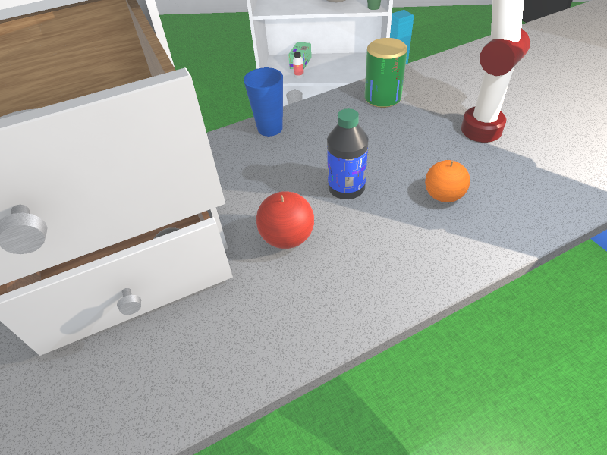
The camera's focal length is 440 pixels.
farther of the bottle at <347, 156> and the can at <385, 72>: The can.
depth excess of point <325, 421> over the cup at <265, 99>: 55 cm.
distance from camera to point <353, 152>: 65 cm.
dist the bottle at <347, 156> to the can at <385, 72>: 26 cm.
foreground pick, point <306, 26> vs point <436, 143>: Point <436, 143>.
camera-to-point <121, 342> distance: 57 cm.
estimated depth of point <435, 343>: 147 cm.
